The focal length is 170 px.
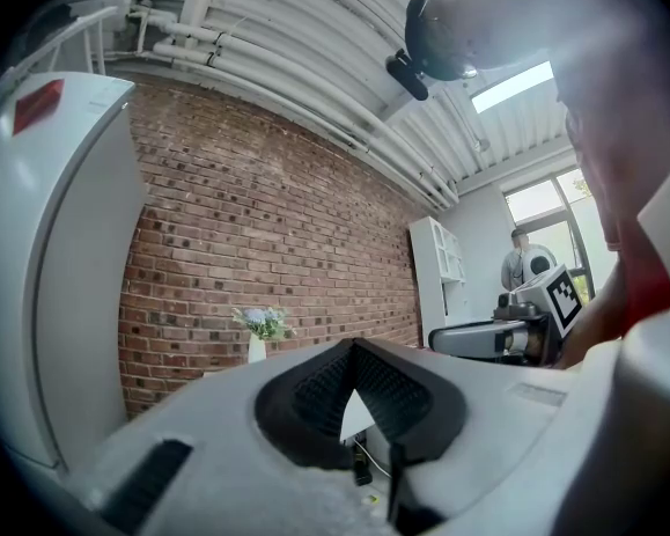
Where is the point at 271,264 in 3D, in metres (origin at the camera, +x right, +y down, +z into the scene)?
(-0.351, -0.017, 0.940)

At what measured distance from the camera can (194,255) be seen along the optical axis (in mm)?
717

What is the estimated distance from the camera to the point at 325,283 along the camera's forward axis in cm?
112.5

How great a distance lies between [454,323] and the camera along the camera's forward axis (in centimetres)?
189.0

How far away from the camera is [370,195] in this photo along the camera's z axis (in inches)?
63.97

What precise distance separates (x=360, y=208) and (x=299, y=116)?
995 mm

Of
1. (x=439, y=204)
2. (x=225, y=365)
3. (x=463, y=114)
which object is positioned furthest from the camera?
(x=439, y=204)

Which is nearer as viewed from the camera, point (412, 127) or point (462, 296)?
point (412, 127)

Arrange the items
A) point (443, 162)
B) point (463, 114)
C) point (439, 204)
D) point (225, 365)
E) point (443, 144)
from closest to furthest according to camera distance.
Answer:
point (225, 365) → point (463, 114) → point (443, 144) → point (443, 162) → point (439, 204)

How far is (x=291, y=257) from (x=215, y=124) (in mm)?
1045

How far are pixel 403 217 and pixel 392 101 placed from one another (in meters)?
1.289

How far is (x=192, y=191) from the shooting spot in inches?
28.84

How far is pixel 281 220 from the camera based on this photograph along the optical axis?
1023mm

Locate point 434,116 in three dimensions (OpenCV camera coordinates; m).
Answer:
(1.073, -1.658, 1.340)

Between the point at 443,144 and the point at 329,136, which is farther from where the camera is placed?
the point at 443,144

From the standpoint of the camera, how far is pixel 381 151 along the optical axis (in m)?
1.499

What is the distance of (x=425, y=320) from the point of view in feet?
5.286

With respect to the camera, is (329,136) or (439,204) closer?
(329,136)

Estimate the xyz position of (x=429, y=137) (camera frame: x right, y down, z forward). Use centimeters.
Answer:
(114.3, -159.1, 162.2)

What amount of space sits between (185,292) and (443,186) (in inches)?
110.58

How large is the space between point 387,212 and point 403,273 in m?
0.665

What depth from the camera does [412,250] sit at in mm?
1888

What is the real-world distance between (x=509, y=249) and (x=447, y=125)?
1.906 meters
